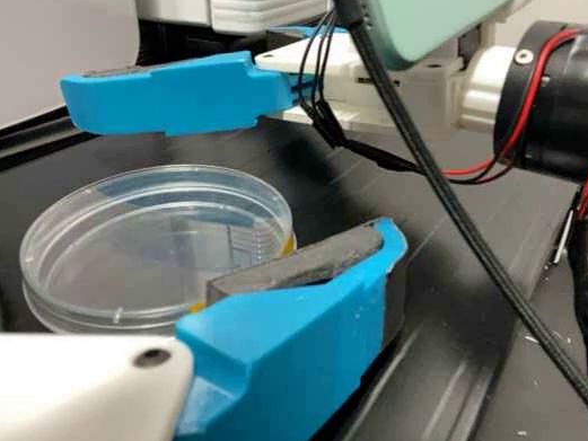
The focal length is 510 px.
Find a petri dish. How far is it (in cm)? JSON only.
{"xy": [155, 246], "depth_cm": 18.8}
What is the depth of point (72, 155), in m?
0.274
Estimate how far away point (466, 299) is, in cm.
18.0
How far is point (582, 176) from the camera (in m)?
0.164
